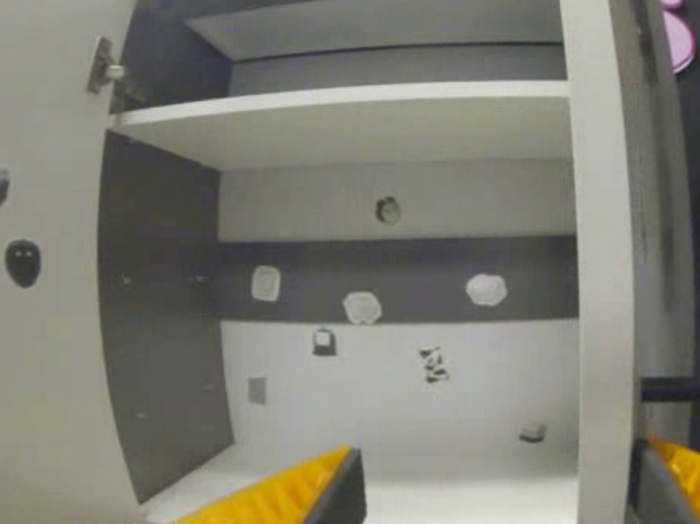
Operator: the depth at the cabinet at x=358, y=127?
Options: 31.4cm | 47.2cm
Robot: 47.2cm
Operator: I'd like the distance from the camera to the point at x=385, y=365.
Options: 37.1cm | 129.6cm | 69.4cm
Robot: 69.4cm
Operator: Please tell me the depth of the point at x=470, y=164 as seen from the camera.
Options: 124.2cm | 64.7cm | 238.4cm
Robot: 64.7cm
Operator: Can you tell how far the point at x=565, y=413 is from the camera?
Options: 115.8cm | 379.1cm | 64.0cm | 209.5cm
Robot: 64.0cm
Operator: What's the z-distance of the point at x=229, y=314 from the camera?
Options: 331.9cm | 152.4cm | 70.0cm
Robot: 70.0cm
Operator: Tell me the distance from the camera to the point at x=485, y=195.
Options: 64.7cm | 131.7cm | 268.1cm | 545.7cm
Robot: 64.7cm
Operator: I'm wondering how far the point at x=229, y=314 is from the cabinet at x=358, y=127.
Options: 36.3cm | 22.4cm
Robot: 36.3cm
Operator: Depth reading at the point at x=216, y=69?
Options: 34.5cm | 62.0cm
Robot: 62.0cm
